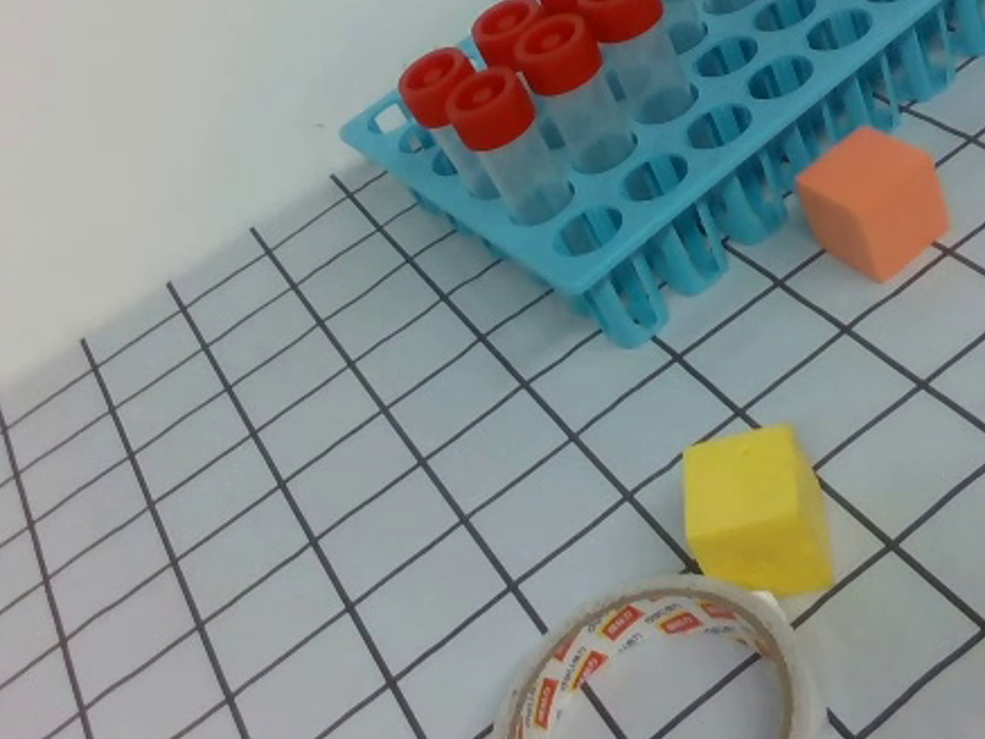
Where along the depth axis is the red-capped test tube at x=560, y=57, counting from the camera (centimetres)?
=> The red-capped test tube at x=560, y=57 sits about 49.2 cm away.
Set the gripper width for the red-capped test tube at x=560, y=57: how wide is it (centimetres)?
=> About 2.5 cm across.
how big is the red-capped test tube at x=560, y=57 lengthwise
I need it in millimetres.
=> Best guess, 62 mm.
